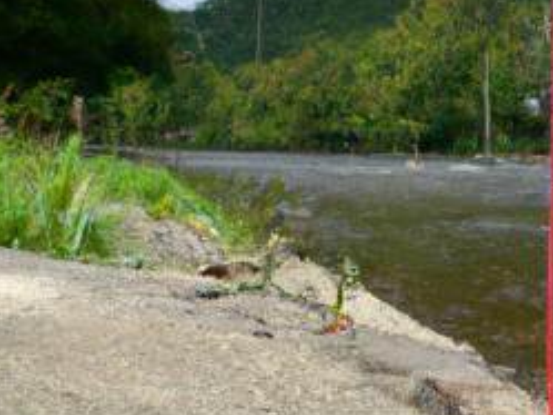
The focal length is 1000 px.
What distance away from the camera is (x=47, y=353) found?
365 cm

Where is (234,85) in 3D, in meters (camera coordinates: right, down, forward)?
(-2.66, -7.96, 67.36)

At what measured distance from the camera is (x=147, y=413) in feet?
10.4

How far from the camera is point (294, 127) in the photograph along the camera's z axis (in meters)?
55.6

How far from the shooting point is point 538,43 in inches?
1551

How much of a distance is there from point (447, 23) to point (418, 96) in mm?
3848

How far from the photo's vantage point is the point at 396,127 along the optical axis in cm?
4510

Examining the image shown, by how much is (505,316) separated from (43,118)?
884 cm

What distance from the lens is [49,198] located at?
20.6ft

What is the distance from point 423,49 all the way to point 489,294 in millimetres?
37749

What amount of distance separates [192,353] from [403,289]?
509 centimetres

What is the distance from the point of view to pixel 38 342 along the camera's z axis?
12.4 feet

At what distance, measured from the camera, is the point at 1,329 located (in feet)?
12.9

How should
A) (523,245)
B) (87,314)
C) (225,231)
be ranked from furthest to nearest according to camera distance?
1. (523,245)
2. (225,231)
3. (87,314)

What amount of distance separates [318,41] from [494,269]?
65.8 m

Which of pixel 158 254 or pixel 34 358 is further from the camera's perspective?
pixel 158 254

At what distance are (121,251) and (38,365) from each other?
2.95m

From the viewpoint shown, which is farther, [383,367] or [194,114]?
[194,114]

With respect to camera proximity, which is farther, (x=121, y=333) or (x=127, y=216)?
(x=127, y=216)

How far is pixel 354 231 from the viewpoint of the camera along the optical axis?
12901 millimetres

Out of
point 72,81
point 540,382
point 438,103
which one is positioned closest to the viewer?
point 540,382

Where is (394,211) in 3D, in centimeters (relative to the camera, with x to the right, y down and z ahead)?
(182, 7, 1545)

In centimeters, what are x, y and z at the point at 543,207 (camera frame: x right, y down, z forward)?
(426, -1, 1573)
